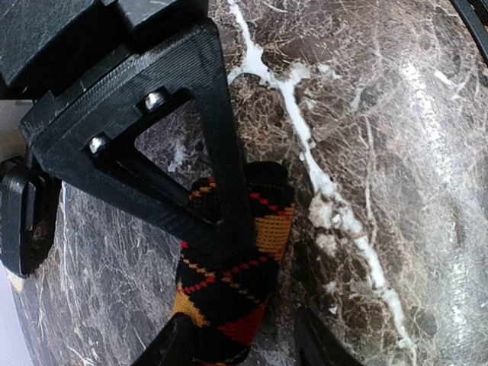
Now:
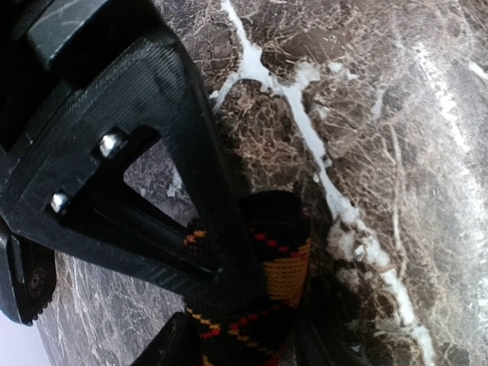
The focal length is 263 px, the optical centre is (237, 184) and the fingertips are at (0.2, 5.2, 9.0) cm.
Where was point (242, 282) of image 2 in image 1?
[238, 233]
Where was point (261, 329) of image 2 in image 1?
[251, 278]
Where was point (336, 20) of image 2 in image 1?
[328, 30]
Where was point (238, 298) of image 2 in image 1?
[234, 248]
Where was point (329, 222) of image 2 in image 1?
[311, 194]
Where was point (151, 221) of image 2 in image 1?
[160, 180]
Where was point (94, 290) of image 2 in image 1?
[84, 266]
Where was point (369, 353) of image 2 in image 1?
[345, 315]
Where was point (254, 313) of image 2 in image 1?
[245, 263]
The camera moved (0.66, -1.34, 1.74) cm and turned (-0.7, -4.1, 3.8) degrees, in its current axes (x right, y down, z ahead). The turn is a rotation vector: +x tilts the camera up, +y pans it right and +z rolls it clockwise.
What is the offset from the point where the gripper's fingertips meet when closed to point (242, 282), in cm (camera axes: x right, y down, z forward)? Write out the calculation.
In image 1: (238, 233)
Lens distortion: too large to triangulate
Depth ≈ 7.5 cm
Right of the camera = (x - centre x) * depth / focal length = (242 - 237) * 7.5 / 263 = 0.1 cm
Down from the camera = (y - centre y) * depth / focal length = (282 - 184) * 7.5 / 263 = 2.8 cm
From the fingertips = (right, down, depth) - fingertips = (0.1, 2.8, 7.5) - (0.2, 5.2, 9.0) = (-0.1, -2.4, -1.5) cm
Between the fingers? no
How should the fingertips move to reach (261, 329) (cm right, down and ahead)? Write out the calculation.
In image 1: (251, 278)
Lens distortion: too large to triangulate
Depth ≈ 7.6 cm
Right of the camera ≈ 0.8 cm
Down from the camera ≈ 4.7 cm
From the fingertips = (right, down, depth) - fingertips = (0.8, 4.7, 7.6) - (0.2, 5.2, 9.0) = (0.6, -0.5, -1.4) cm
Between the fingers? yes
